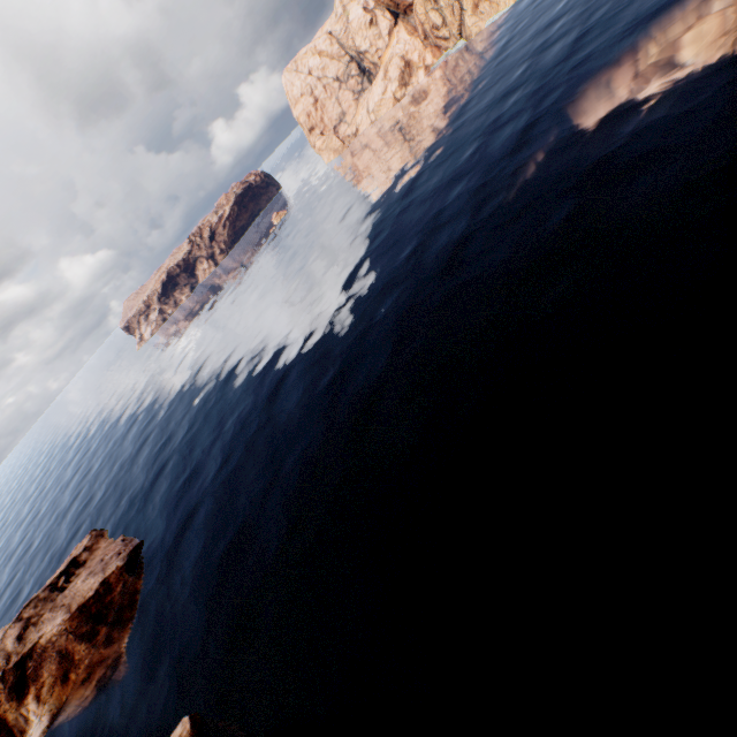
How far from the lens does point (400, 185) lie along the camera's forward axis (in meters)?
66.0

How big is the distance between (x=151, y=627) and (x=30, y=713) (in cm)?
1675

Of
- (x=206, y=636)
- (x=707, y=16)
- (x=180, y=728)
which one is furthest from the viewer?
(x=707, y=16)

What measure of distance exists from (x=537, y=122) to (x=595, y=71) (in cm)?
792

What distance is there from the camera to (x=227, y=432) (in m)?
52.7

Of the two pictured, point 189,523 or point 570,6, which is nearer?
point 189,523

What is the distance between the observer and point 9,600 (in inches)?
2891

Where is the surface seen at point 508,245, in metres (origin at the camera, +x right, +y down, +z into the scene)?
(13.51, -11.85, 35.59)

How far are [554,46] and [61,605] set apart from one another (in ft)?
339

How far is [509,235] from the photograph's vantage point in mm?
36469

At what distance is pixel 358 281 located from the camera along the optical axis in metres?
53.7

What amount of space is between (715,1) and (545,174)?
23.0 metres

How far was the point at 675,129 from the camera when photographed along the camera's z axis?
1188 inches

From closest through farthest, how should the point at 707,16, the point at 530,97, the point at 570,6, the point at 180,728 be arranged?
the point at 180,728 < the point at 707,16 < the point at 530,97 < the point at 570,6

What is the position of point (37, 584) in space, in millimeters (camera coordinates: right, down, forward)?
(-61262, 39954, 68188)

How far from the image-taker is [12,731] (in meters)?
37.9

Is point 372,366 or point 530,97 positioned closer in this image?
point 372,366

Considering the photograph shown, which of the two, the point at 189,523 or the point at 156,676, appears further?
the point at 189,523

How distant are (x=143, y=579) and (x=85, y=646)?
8.44 m

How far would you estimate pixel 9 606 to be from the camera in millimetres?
71312

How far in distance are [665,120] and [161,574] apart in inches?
2639

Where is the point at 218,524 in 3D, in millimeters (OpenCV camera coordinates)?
(-16427, 17057, 40281)

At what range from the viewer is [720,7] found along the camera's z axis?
35.8 m
